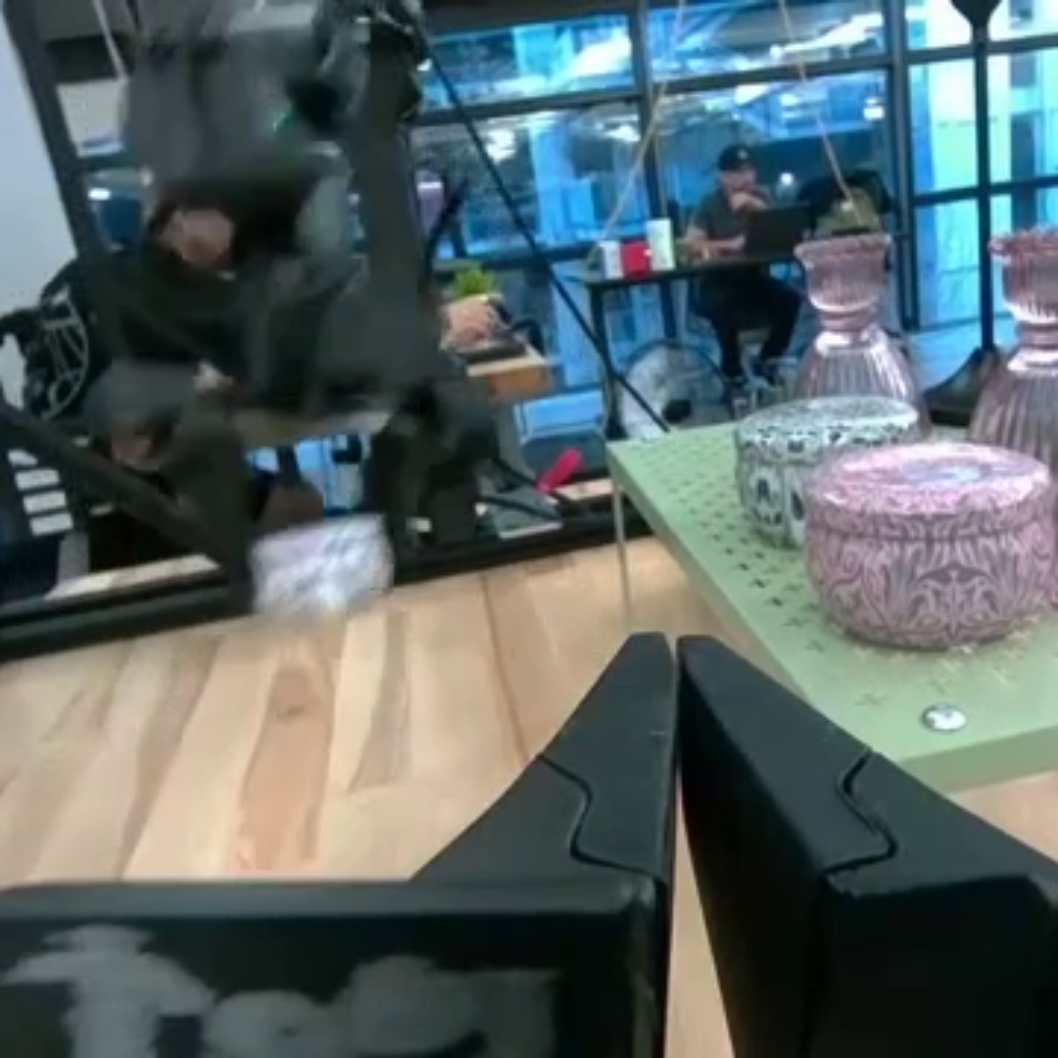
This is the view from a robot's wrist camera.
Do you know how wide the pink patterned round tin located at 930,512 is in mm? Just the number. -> 62
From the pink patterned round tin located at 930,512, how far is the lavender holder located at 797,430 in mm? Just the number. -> 90
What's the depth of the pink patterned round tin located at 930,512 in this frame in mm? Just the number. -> 226
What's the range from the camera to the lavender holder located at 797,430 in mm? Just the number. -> 310
